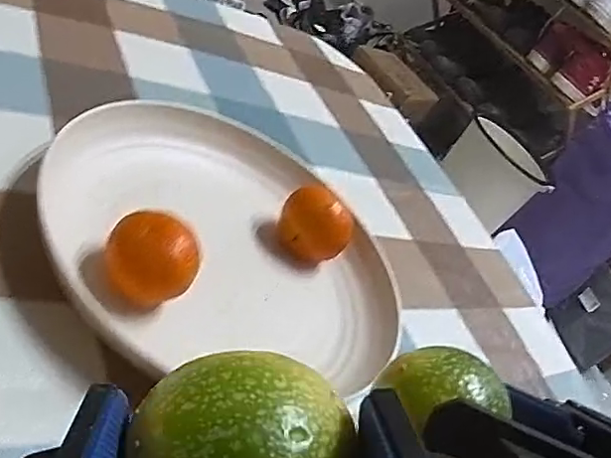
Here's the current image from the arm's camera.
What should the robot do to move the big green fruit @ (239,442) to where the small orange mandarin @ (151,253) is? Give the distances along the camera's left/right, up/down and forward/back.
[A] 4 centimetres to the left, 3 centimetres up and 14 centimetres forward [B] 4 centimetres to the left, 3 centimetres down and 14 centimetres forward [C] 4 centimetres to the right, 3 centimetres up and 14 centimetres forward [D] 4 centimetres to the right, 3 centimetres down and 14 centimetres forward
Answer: [A] 4 centimetres to the left, 3 centimetres up and 14 centimetres forward
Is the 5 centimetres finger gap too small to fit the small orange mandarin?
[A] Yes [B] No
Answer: [B] No
